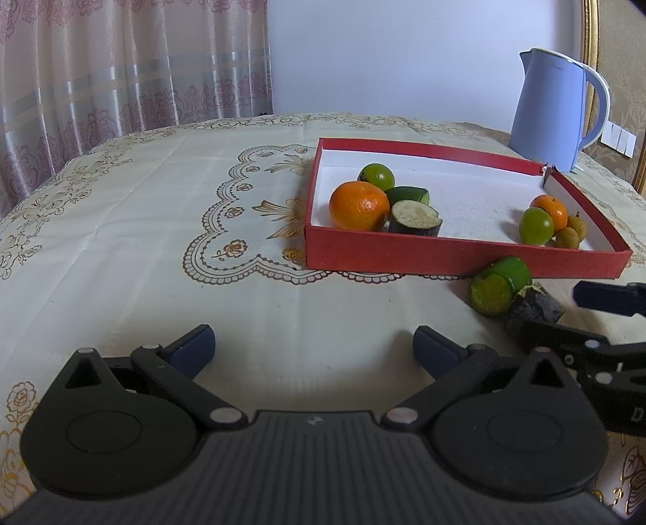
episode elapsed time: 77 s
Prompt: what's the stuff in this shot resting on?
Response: a table with a patterned cream tablecloth

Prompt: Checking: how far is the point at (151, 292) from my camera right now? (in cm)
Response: 17 cm

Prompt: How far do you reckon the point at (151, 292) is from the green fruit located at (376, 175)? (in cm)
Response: 19 cm

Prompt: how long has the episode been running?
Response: 77 s

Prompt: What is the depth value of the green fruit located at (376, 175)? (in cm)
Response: 24 cm

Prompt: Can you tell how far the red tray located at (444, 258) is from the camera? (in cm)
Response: 18 cm

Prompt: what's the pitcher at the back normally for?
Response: holding and pouring liquids

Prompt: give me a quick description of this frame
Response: A black gripper faces a cloth-covered table with a shallow red-sided box holding fruit and vegetable pieces, more pieces in front of it, and a light blue pitcher behind.

